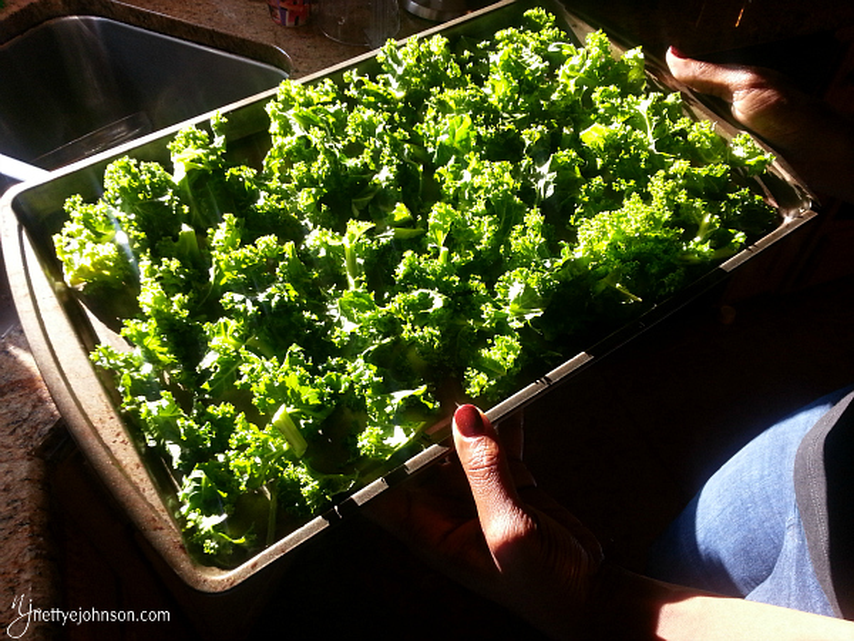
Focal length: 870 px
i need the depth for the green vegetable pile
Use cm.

46.8 cm

